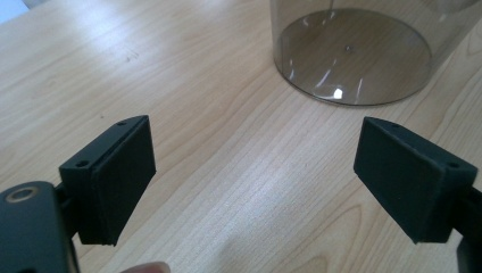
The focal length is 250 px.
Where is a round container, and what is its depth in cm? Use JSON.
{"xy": [362, 50], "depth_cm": 23.4}
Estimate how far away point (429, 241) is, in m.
0.071
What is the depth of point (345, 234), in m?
0.148
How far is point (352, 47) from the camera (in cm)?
23.8
